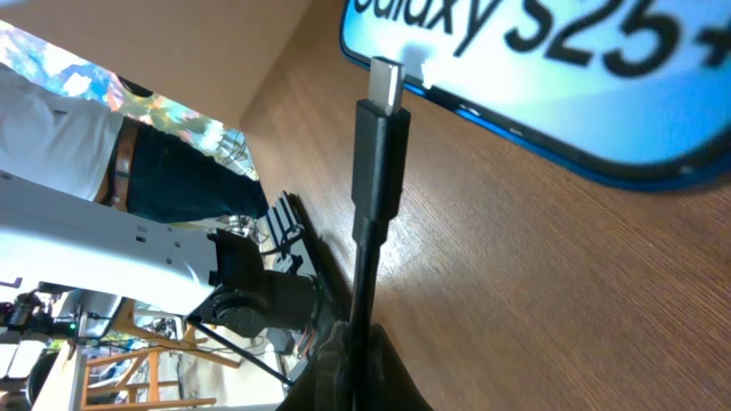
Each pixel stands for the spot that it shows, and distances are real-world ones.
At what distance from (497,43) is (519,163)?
144mm

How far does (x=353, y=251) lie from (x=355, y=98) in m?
0.23

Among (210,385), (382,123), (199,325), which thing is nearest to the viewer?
(382,123)

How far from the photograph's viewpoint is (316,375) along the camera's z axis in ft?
0.21

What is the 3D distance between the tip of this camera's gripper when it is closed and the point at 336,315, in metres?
0.34

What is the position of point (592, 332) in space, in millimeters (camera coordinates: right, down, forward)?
(160, 90, 256)

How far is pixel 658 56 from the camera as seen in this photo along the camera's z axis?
0.28m

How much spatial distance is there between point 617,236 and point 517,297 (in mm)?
85

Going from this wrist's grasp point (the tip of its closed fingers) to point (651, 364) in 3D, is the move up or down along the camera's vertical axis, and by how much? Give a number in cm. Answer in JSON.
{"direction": "down", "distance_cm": 6.6}

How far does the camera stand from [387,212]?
79 millimetres

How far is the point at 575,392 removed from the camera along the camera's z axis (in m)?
0.25

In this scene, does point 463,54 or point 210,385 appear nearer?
point 463,54

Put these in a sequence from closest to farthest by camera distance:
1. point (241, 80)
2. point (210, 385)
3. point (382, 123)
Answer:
1. point (382, 123)
2. point (241, 80)
3. point (210, 385)

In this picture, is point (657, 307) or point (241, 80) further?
point (241, 80)

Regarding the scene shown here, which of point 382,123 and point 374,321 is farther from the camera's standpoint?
point 374,321

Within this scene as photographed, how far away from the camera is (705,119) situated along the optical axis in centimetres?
24.5

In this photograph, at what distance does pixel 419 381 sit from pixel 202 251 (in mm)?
233

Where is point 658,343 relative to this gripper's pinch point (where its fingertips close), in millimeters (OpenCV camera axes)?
(186, 52, 135)

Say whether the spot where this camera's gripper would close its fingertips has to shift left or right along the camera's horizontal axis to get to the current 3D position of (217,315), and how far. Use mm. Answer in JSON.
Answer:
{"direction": "left", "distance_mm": 135}

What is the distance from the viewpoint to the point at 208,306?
0.34m

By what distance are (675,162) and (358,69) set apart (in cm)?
42.7

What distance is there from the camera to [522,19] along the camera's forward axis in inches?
14.74

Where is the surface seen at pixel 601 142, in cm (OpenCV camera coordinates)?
(18.7, -4.9, 28.8)

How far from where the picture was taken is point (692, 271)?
228 mm

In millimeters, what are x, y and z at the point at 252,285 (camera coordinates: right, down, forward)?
(-107, 80, 363)

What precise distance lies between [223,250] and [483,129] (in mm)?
283

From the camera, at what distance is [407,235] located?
403 millimetres
